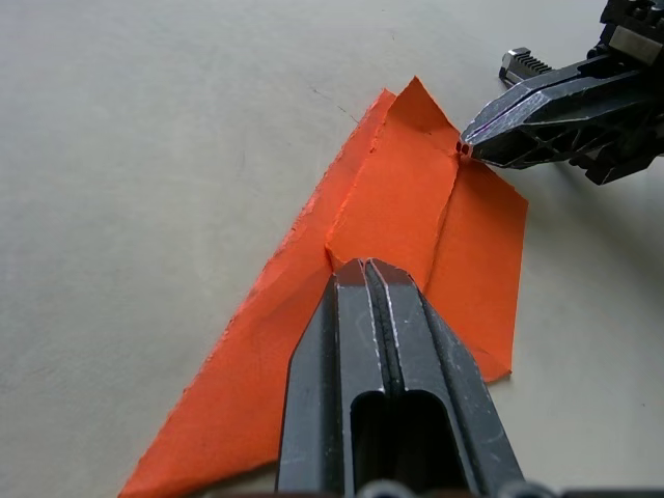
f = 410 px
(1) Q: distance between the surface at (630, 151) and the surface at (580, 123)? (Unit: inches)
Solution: Around 1.4 in.
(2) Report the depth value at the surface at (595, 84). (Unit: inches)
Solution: 5.6 in.
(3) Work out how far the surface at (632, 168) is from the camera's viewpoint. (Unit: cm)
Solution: I'd say 16.5 cm.
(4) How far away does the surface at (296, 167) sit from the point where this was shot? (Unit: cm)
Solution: Somewhere near 12.4 cm.
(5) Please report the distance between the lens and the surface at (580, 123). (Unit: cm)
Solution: That's 13.9 cm.
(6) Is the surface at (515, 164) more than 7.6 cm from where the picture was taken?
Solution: yep
